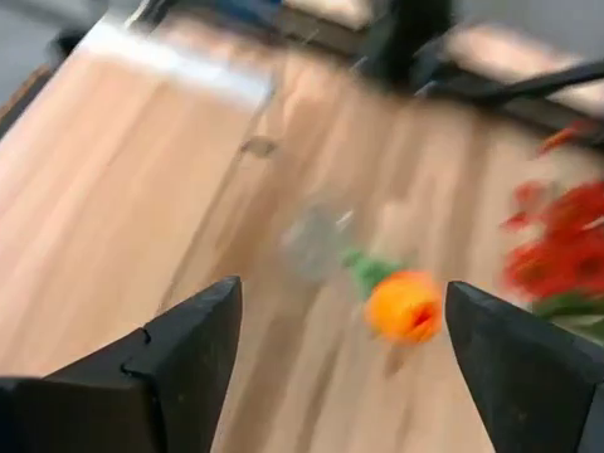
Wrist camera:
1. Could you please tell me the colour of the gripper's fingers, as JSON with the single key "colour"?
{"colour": "black"}
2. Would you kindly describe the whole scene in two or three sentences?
The two dark fingers of a gripper reach over a light-brown surface with a wood grain. Between them is a round orange object with a green part, next to something clear, and there are red flower-like shapes with green at the right. The photo is blurry, and some dark objects lie near the top edge.
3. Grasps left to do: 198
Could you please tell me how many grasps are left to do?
198 grasps
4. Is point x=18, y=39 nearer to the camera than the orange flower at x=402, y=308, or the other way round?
the orange flower at x=402, y=308
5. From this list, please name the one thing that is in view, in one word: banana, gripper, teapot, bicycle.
Gripper
